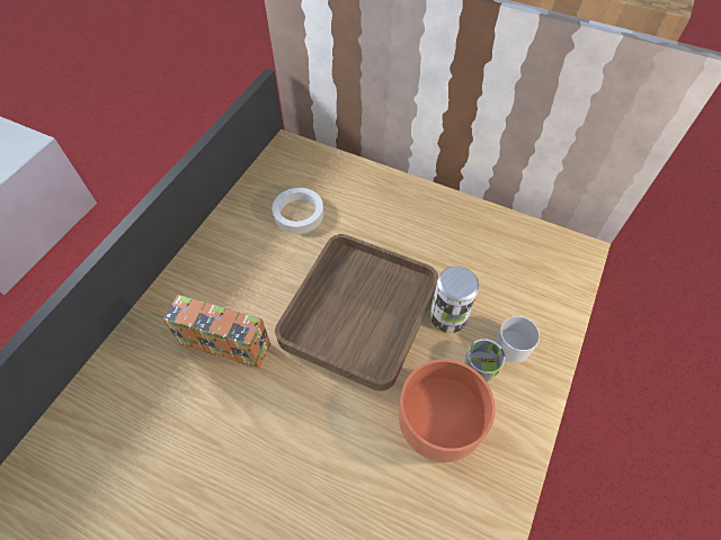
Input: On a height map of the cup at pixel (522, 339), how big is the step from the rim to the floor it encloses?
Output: 4.8 centimetres
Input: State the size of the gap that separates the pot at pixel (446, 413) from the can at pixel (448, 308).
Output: 7.9 centimetres
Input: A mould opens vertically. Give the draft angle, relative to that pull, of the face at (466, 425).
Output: 90 deg
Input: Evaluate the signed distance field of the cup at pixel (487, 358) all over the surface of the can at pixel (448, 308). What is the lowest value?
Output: 4.1 centimetres
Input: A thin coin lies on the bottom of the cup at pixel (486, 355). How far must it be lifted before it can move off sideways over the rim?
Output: 4.0 centimetres
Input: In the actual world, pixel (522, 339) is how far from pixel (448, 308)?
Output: 16.1 centimetres
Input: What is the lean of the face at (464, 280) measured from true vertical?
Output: 90 deg
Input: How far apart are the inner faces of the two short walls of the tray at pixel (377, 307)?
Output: 23.5 centimetres
